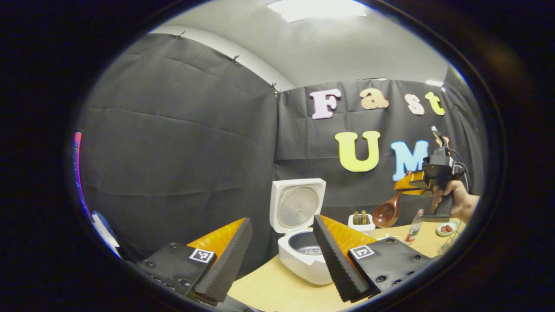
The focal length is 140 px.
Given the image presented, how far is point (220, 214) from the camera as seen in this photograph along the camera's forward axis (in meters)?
0.736

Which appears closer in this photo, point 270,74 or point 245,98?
point 245,98

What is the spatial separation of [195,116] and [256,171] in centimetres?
62.2

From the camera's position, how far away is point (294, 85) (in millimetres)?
3273

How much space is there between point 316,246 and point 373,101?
125.7 cm

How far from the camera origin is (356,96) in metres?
0.981

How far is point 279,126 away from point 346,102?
68.9cm

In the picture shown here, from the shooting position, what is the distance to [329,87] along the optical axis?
1.153 m

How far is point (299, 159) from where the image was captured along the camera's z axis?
1.108m

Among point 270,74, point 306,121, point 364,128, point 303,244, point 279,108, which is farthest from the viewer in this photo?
point 270,74

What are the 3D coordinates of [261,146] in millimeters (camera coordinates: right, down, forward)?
(-148, -103, 1122)

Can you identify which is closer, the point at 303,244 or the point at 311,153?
the point at 303,244

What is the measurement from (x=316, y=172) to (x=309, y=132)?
1.261 feet

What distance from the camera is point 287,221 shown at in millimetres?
521

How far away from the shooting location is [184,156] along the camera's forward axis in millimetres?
590

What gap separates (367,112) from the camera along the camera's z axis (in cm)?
90.6

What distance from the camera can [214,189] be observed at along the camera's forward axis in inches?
28.87

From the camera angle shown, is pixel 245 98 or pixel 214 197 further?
pixel 245 98

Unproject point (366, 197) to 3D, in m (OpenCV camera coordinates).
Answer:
(0.617, 0.327, 0.804)

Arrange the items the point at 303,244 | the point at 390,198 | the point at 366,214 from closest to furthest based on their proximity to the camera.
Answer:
the point at 303,244 < the point at 366,214 < the point at 390,198

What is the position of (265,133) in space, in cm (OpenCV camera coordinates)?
(-12.2, -23.6, 117.4)

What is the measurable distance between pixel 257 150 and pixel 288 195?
2.151ft

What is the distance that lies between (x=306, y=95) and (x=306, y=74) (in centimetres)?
211.6
